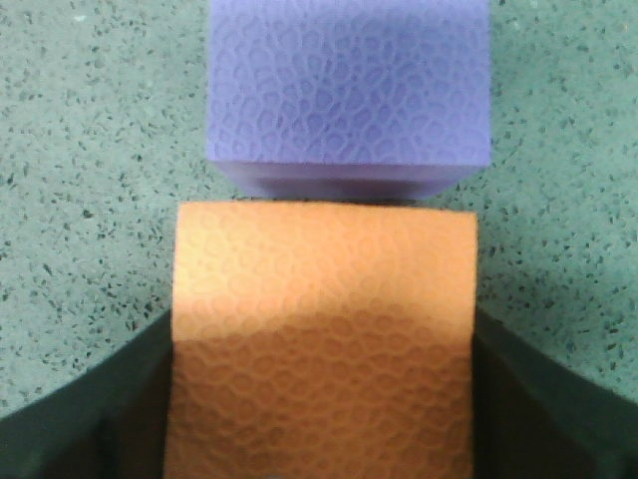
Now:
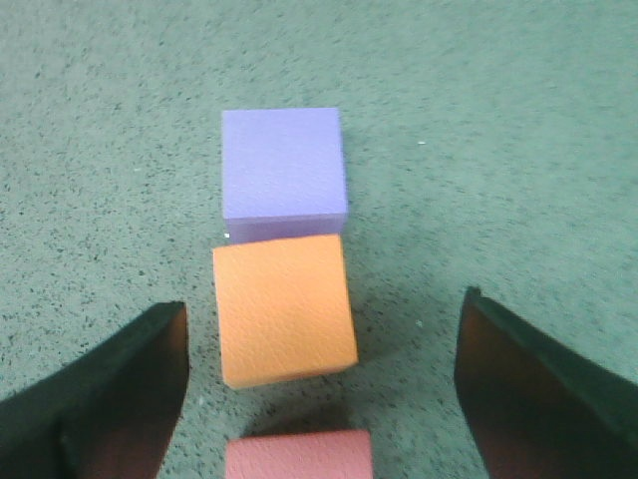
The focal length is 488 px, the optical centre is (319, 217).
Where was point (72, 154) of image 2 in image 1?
out of view
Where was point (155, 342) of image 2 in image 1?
on the gripper
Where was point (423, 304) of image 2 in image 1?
[576, 312]
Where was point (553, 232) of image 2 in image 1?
out of view
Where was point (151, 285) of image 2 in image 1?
[102, 237]
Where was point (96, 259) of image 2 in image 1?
[10, 183]
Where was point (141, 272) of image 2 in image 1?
[85, 212]
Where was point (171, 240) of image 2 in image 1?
[138, 158]
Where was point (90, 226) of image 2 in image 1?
[0, 120]
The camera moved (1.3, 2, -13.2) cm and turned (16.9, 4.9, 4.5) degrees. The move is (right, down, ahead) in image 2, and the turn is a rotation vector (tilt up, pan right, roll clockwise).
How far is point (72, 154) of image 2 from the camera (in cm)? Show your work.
Match in image 1: out of view, so can't triangulate
Estimated depth ~ 30.6 cm
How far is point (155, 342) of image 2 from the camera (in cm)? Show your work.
Match in image 1: it moves with the camera, so can't triangulate
Estimated depth ~ 9.2 cm
